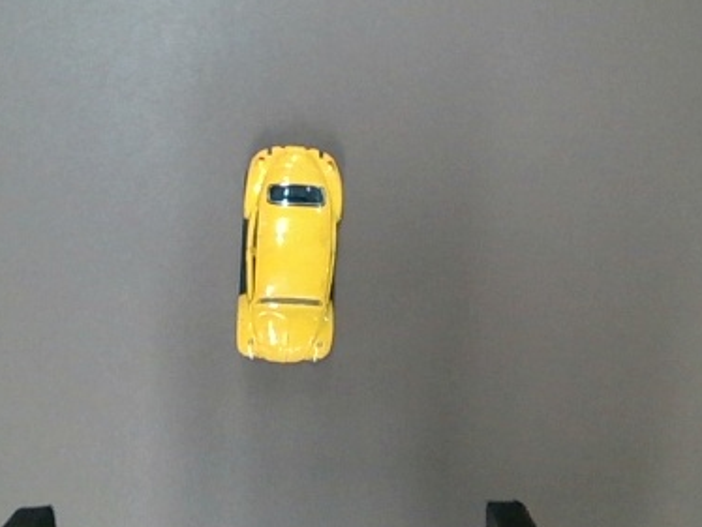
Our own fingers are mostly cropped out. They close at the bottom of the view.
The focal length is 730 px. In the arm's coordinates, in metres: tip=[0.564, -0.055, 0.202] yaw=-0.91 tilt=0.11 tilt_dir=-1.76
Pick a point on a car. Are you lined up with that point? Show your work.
Car: pixel (288, 254)
Going straight down, the gripper lands at: (269, 301)
Gap right in the picture ~ 0.009 m
Gap up in the picture ~ 0.023 m
Picture right, in the arm's axes = (cos(yaw), sin(yaw)) = (cos(-0.91), sin(-0.91)) = (0.614, -0.790)
Picture up, in the arm's axes = (-sin(yaw), cos(yaw)) = (0.790, 0.614)
Move = gap right * picture right + gap up * picture up = 0.009 * (0.614, -0.790) + 0.023 * (0.790, 0.614) = (0.024, 0.007) m
New position = tip + move = (0.564, -0.055) + (0.024, 0.007) = (0.588, -0.048) m
Distance to move = sqrt(0.024**2 + 0.007**2) = 0.025 m
Lined up (within 0.02 m)? 0.025 >= 0.02, so no
